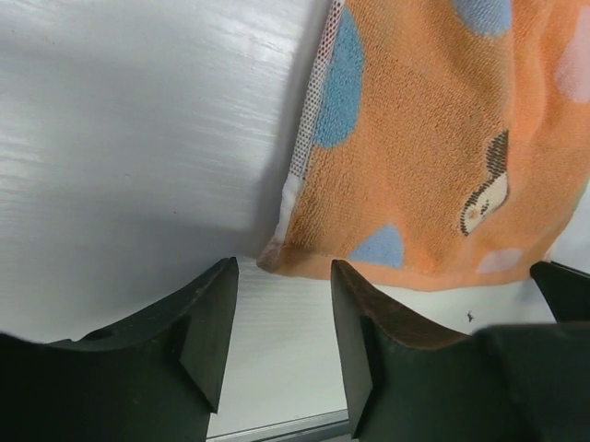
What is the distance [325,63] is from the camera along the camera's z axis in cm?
12.8

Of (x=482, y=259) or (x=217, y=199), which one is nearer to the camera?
(x=217, y=199)

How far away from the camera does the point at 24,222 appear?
0.360 ft

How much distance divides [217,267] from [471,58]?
0.136 meters

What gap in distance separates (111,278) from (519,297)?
0.950 feet

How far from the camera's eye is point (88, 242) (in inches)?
4.75

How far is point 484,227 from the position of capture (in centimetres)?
20.8

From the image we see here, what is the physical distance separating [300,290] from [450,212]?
88mm

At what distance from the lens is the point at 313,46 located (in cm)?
12.7

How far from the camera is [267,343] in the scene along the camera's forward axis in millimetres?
179

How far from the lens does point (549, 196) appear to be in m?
0.226

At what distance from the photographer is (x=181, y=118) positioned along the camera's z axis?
11.7 cm

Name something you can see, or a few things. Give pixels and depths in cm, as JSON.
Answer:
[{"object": "towel", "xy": [424, 157], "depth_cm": 16.7}]

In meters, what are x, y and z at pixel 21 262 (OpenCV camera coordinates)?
(-0.088, 0.012, 0.114)

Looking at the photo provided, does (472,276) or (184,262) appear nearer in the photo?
(184,262)

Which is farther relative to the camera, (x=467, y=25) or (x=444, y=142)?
(x=444, y=142)

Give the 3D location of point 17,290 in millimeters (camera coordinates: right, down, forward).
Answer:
(-92, 21, 117)

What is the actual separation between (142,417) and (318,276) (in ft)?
0.362
